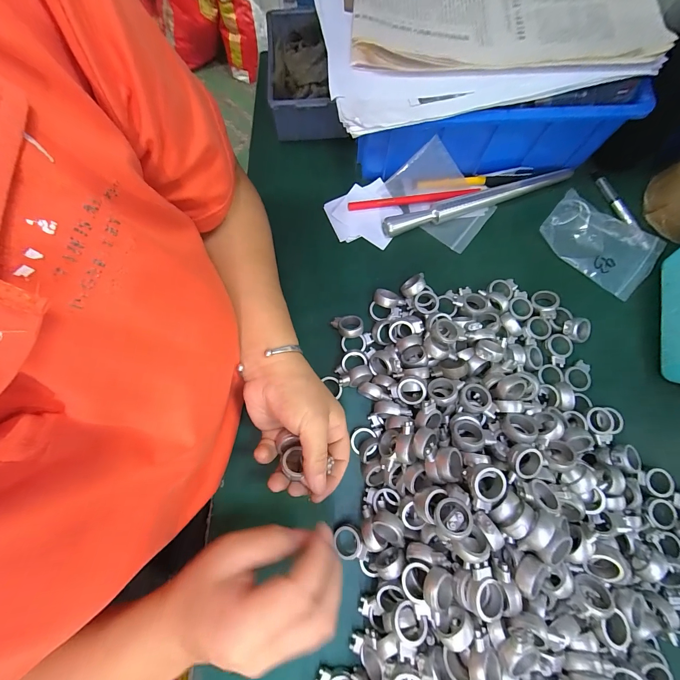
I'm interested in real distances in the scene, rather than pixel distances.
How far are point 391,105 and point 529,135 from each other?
149 millimetres

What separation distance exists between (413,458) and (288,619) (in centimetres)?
13.7

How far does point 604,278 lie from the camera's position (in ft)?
1.10

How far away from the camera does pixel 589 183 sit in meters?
0.37

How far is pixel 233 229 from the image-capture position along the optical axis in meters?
0.26

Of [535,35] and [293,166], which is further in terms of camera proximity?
[293,166]

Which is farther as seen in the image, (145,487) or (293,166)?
(293,166)

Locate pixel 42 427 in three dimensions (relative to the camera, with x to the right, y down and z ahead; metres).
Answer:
(-0.137, 0.040, 0.141)

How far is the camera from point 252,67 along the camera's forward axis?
4.934ft

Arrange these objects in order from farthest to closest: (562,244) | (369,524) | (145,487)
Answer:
(562,244)
(369,524)
(145,487)

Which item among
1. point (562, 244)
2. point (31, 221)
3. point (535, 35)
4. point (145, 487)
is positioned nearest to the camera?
point (31, 221)

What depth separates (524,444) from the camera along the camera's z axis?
0.806 feet

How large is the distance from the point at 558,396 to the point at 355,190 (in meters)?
0.31

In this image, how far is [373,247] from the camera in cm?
35.4

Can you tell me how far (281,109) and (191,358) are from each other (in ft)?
1.03

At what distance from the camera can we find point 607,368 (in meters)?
0.32

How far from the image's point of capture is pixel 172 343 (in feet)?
0.60

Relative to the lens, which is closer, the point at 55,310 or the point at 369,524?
the point at 55,310

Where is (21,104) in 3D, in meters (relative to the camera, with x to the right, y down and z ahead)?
(-0.111, -0.082, 0.106)

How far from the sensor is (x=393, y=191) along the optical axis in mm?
365

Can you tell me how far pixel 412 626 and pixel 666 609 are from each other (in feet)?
0.68

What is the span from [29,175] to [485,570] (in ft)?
1.08

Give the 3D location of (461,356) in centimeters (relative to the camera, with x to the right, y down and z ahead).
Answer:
(11.9, 1.6, 29.9)
